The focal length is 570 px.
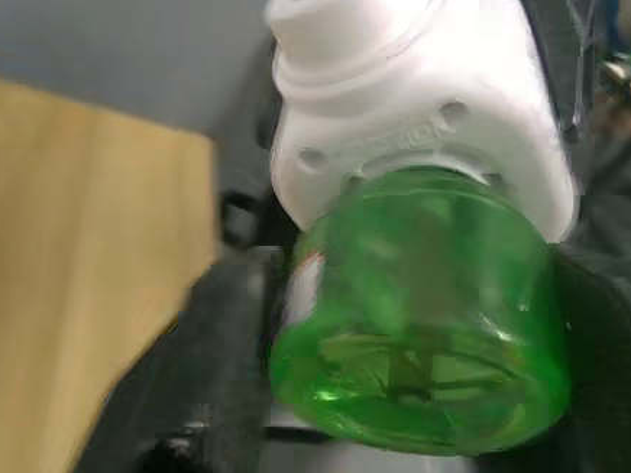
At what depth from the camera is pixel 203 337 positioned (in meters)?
0.07

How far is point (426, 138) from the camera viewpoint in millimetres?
92

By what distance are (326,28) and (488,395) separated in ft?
0.19

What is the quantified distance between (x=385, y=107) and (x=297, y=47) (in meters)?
0.02

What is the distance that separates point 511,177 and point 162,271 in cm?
36.7

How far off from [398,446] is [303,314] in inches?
1.16

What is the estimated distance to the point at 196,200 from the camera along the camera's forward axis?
0.51 meters

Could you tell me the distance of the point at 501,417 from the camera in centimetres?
8.5

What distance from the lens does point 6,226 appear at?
1.323ft

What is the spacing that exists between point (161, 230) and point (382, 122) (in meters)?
0.39

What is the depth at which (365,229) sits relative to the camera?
3.31 inches

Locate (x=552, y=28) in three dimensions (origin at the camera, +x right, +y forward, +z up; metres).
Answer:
(0.048, 0.110, 0.042)

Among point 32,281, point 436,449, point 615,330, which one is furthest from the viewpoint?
point 32,281

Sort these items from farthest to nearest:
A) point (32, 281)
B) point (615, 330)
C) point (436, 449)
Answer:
point (32, 281) > point (436, 449) > point (615, 330)

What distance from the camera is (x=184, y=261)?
447mm

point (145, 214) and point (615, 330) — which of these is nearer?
point (615, 330)

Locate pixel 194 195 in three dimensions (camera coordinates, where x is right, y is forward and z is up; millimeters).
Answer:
(-104, 508, 36)

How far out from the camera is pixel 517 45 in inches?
3.64

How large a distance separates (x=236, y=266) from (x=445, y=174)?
0.04 m

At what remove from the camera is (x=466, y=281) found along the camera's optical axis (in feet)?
0.25

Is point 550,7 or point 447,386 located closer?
point 447,386

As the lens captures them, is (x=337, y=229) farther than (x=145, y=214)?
No

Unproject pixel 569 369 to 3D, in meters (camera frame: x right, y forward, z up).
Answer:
(0.035, 0.076, -0.018)
